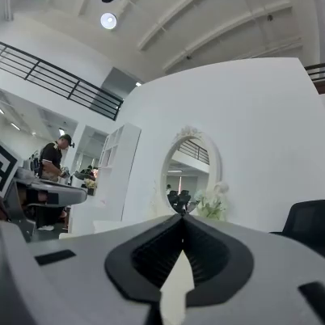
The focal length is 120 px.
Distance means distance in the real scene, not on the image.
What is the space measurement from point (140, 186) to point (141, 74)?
5016mm

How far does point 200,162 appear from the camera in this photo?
2.719ft

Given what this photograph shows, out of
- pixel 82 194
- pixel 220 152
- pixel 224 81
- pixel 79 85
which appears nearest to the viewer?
pixel 82 194

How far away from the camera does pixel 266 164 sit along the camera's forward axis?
481mm

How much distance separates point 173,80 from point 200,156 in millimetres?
1355

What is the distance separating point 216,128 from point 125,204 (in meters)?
1.368

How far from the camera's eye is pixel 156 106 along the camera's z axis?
5.445ft

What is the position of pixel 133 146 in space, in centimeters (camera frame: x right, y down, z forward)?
(-40.8, -22.0, 171.4)

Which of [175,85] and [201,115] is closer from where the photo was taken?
[201,115]

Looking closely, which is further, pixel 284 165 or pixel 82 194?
pixel 284 165

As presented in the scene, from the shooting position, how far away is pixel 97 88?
3.403m

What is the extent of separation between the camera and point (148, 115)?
5.837 feet

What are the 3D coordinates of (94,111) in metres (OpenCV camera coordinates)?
(-2.074, -1.457, 3.300)

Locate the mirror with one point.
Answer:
(189, 174)

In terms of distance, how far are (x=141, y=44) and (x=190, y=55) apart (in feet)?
6.645

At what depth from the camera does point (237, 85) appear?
0.704 m

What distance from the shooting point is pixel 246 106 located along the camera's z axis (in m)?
0.624

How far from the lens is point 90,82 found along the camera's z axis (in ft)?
11.023
